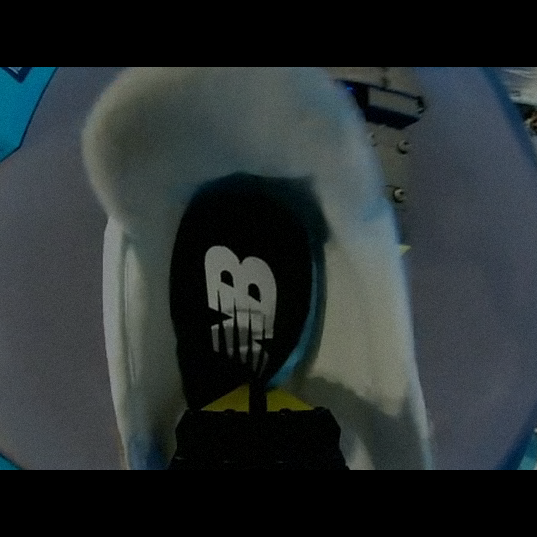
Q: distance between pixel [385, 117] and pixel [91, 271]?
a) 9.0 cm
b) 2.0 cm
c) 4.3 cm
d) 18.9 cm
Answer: d)
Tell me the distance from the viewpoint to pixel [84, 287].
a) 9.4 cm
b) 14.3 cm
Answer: b)
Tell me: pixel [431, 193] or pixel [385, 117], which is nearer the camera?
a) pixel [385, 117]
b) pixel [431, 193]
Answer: a)
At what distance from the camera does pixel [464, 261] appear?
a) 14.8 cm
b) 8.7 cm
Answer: a)
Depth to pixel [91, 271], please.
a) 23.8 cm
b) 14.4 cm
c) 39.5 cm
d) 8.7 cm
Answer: b)
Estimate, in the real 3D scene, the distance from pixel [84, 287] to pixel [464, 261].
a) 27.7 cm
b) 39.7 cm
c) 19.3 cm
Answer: a)
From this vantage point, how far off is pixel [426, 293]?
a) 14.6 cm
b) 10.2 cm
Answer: a)
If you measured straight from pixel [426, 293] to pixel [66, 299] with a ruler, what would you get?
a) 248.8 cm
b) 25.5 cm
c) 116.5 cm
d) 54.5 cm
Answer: b)
